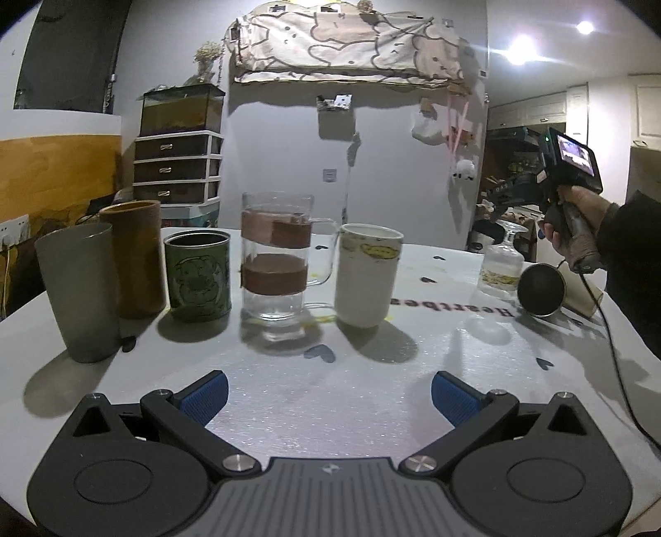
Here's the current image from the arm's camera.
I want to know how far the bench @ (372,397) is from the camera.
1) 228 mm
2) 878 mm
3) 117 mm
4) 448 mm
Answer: 1
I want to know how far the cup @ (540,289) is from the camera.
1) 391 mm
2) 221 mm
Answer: 1
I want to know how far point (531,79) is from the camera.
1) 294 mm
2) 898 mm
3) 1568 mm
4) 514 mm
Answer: 3
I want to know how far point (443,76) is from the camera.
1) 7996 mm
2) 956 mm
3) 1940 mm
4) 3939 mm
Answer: 2
